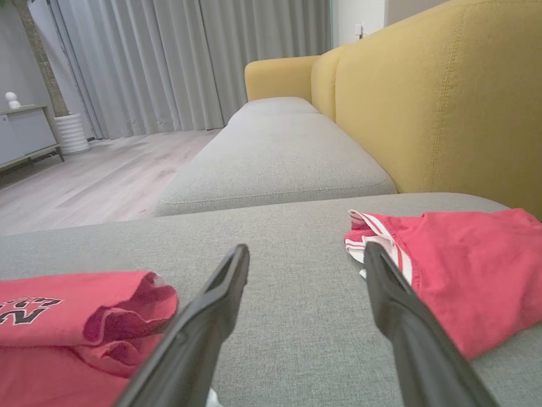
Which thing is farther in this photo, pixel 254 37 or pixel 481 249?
pixel 254 37

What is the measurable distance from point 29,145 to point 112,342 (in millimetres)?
3019

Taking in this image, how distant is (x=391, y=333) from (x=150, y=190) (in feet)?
6.17

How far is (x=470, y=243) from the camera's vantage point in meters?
0.24

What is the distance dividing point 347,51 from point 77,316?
54.87 inches

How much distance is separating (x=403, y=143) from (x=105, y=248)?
0.61 meters

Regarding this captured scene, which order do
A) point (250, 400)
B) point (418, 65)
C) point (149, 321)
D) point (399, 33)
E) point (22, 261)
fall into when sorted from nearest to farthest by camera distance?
1. point (250, 400)
2. point (149, 321)
3. point (22, 261)
4. point (418, 65)
5. point (399, 33)

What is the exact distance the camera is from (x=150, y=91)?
143.34 inches

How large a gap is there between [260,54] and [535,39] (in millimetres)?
3370

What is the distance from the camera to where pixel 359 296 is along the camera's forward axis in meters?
0.24

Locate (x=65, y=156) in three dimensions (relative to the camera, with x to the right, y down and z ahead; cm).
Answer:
(-202.6, -45.7, 308.9)

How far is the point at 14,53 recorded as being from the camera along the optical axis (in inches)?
110.56

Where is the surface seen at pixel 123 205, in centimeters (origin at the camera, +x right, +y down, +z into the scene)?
(-78.1, 1.6, 162.3)

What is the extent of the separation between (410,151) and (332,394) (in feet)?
1.86

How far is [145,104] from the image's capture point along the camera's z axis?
3703 millimetres

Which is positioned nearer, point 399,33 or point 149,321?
point 149,321

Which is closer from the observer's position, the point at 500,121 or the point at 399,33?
the point at 500,121

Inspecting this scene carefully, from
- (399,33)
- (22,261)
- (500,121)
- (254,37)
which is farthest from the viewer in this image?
(254,37)

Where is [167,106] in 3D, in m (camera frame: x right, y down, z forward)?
(-1.231, -1.156, 3.710)

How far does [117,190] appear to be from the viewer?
6.138ft

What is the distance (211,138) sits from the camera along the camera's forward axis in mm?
3181

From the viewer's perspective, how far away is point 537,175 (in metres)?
0.54

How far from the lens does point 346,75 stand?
1.27 m
